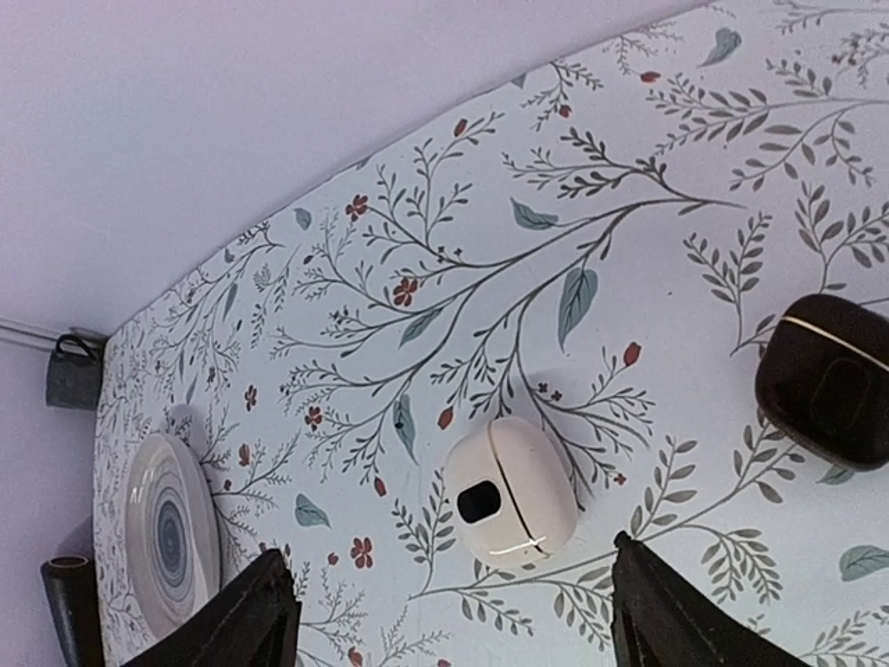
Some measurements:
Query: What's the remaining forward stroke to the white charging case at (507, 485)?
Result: around 5.4 centimeters
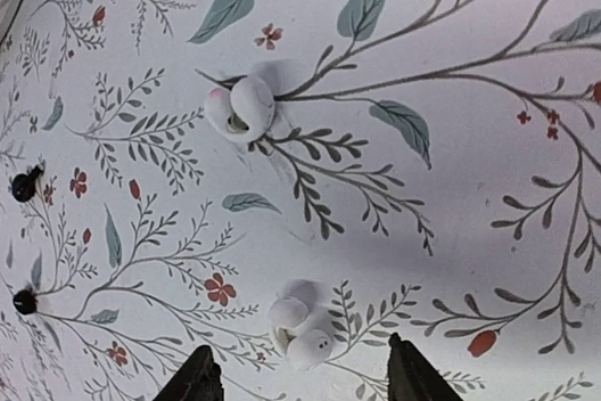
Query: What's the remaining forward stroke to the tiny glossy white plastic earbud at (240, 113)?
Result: around 6.6 centimeters
